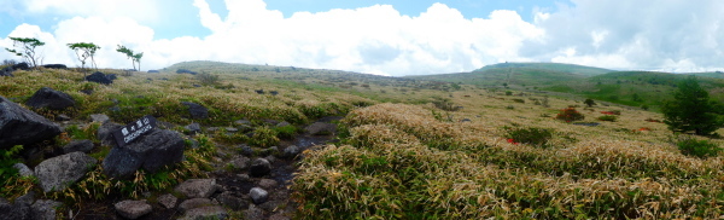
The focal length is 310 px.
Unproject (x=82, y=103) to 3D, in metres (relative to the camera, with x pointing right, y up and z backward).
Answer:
(-13.50, 0.32, -15.05)

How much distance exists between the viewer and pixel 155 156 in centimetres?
818

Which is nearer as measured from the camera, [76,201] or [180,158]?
[76,201]

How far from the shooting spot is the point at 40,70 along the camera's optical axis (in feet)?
102

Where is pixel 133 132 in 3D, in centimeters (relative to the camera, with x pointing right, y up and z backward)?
(-601, -59, -819)

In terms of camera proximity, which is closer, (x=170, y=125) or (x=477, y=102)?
(x=170, y=125)

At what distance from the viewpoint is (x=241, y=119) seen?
18.2 m

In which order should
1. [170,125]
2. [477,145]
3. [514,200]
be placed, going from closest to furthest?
1. [514,200]
2. [477,145]
3. [170,125]

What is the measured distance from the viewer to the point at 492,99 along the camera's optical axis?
59656 mm

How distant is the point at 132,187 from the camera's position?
755 centimetres

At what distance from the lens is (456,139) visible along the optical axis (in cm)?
1289

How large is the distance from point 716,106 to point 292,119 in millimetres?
30429

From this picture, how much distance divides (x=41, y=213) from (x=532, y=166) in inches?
498

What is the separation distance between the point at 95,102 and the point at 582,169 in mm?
21185

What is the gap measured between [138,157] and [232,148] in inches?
190

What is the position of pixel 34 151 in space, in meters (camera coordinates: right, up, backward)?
(-8.93, -1.14, -8.49)

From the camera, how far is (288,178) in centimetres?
1007

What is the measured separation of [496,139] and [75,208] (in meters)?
13.5

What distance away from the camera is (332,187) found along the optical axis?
7.13 m

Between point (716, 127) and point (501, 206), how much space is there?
28.2 meters

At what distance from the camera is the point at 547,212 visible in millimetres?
5980

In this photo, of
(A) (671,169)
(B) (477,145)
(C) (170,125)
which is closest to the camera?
(A) (671,169)

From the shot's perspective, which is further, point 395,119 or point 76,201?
point 395,119
